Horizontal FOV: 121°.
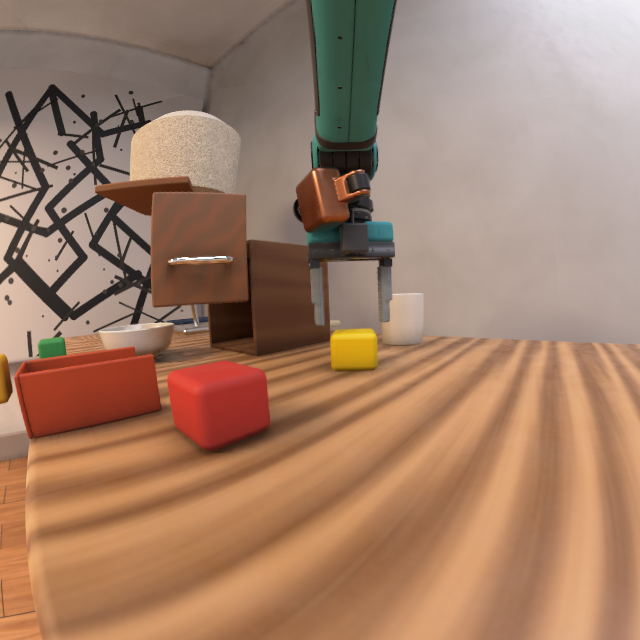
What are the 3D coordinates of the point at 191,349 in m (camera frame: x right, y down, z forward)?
(-0.270, 0.062, 0.598)

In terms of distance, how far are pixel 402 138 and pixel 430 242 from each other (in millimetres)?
448

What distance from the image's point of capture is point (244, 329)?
67.8 cm

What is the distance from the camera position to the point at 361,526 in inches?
4.40

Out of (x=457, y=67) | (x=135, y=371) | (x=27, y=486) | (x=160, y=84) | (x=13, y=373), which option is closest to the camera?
(x=27, y=486)

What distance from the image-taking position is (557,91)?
0.60m

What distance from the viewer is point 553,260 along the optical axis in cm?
74.4

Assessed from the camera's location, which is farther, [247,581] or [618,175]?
[618,175]

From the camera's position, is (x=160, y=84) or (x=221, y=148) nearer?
(x=221, y=148)

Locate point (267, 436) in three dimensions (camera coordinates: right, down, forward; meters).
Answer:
(-0.038, 0.085, 0.209)

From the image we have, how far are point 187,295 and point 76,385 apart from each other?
255mm

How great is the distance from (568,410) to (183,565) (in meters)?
0.28

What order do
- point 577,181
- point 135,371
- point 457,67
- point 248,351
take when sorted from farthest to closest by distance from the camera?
point 457,67
point 577,181
point 248,351
point 135,371

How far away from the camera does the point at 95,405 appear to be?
204 mm

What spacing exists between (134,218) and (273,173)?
967 millimetres

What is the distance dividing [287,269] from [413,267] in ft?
2.20

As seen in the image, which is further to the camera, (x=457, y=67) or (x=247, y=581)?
(x=457, y=67)

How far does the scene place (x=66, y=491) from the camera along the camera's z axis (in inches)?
4.36

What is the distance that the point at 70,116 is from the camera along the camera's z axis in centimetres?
116.4

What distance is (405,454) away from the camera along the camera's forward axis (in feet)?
0.57

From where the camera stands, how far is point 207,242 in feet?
1.44

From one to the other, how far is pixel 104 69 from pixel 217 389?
8.894 feet

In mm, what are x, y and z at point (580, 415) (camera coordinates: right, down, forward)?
(211, 77, 174)
